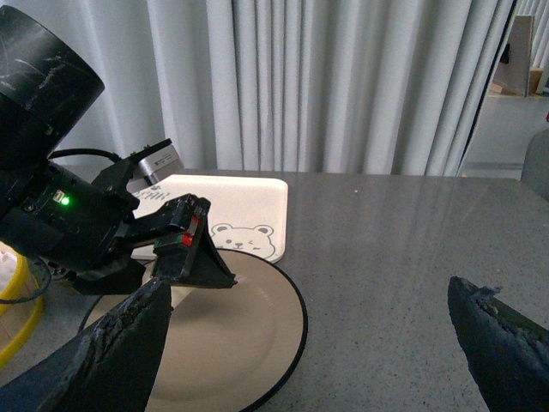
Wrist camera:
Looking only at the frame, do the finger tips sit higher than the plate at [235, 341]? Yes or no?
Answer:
Yes
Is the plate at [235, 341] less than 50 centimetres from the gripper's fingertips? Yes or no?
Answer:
Yes
